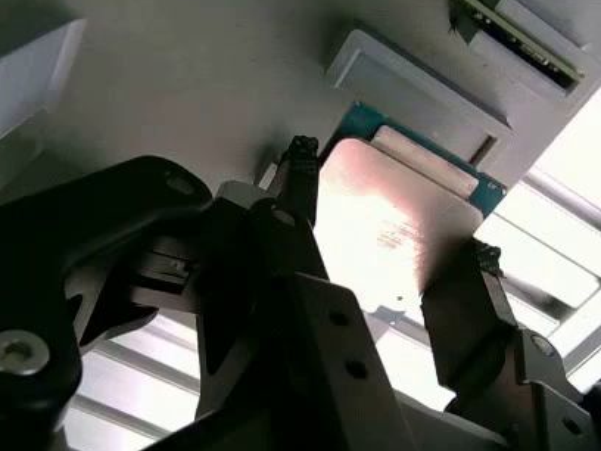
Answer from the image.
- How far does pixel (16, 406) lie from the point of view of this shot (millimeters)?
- 61 mm
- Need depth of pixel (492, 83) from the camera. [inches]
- 7.0 in
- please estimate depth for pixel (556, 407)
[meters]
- 0.090 m
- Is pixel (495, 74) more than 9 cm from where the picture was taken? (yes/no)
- yes
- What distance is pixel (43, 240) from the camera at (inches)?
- 3.3 in
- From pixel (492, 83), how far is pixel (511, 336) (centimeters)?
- 8.9 cm
